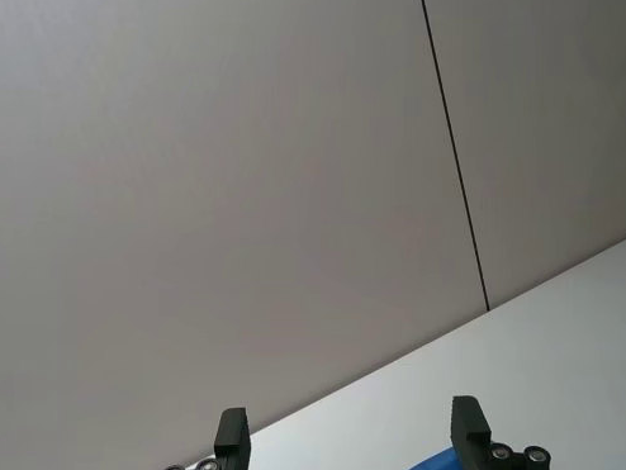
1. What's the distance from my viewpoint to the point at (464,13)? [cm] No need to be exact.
60 cm
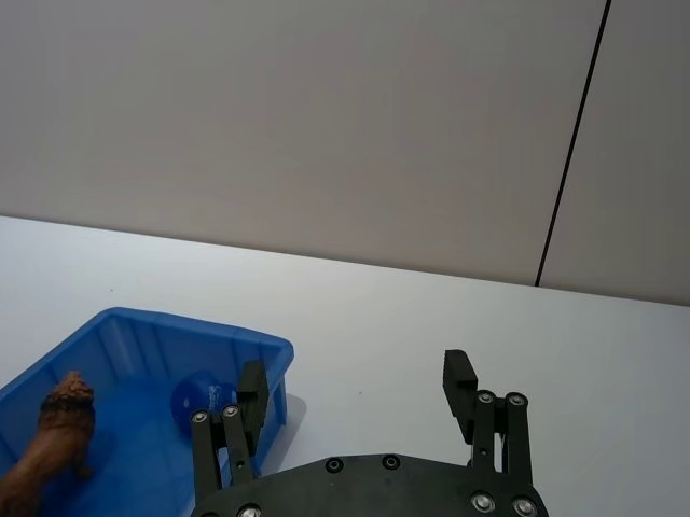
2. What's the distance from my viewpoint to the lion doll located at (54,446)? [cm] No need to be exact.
27 cm
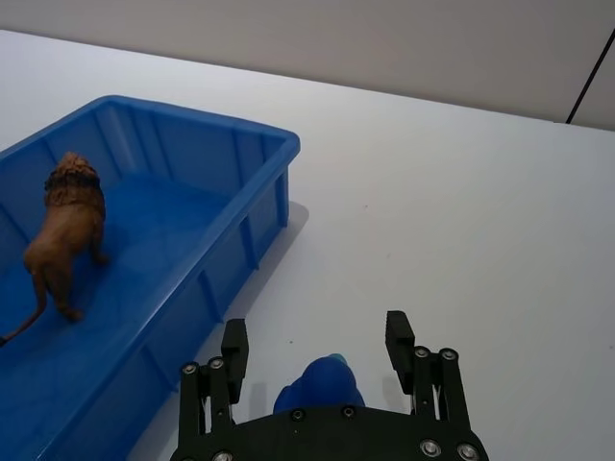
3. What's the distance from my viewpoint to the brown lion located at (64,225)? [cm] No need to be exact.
23 cm
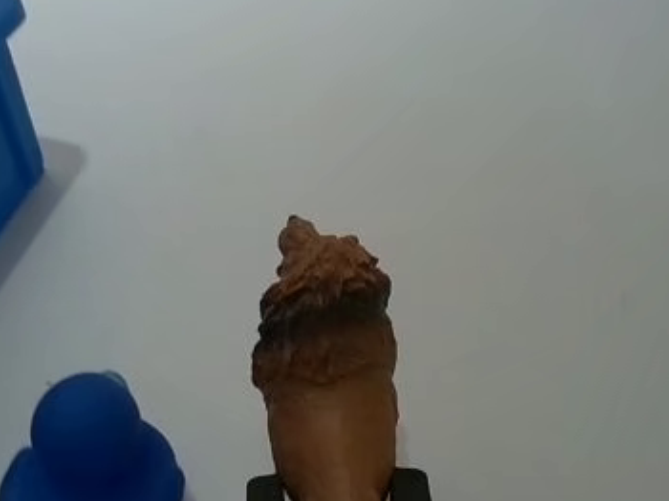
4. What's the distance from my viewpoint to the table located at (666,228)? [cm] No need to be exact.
30 cm
